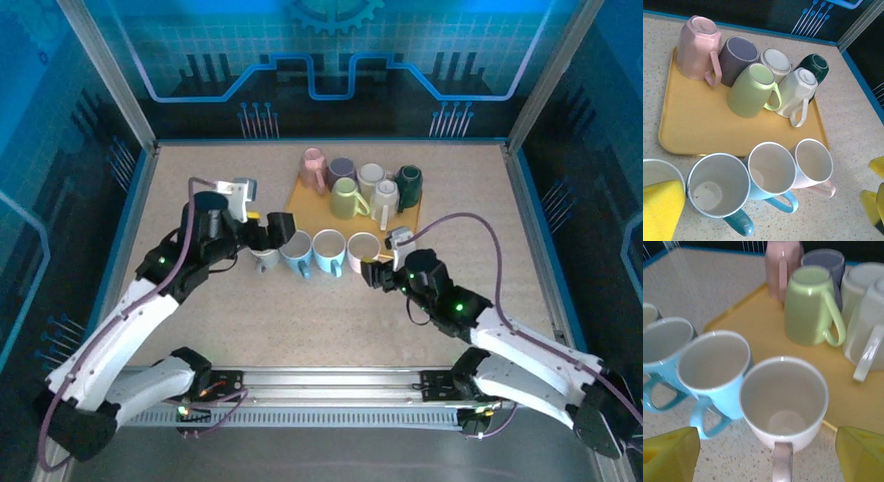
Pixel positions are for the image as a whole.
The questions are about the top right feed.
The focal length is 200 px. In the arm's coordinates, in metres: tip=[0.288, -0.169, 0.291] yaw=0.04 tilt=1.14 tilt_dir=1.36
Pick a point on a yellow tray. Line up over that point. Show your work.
Yellow tray: at (702, 126)
Spot straight below the gripper: (693, 232)
Gap right in the image ≈ -0.028 m, after correcting for the viewing angle (in raw pixels, the point is right of the landing spot)
Gap up in the image ≈ 0.181 m
Image right, in the arm's axes = (cos(yaw), sin(yaw)) = (cos(0.04), sin(0.04)) = (0.999, 0.040)
Image up, in the arm's axes = (-sin(yaw), cos(yaw)) = (-0.040, 0.999)
Move = gap right * image right + gap up * image up = -0.028 * (0.999, 0.040) + 0.181 * (-0.040, 0.999) = (-0.035, 0.180) m
New position = tip + move = (0.288, -0.169) + (-0.035, 0.180) = (0.253, 0.011) m
Distance to move = sqrt((-0.035)^2 + 0.180^2) = 0.183 m
Lined up already (within 0.02 m)? 0.183 >= 0.02, so no
